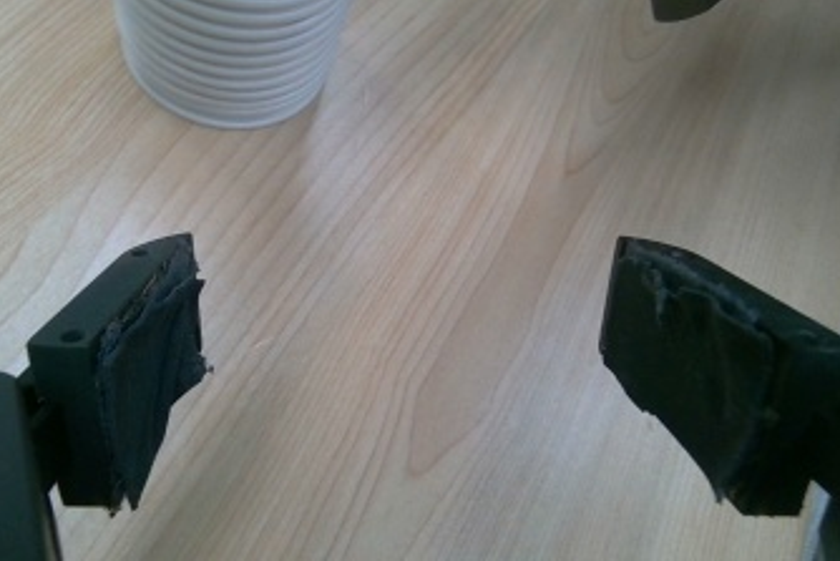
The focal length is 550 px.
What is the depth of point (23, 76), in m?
0.173
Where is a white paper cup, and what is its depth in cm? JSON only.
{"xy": [230, 21], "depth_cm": 13.9}
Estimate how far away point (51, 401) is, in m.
0.064
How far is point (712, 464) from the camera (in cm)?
7.2
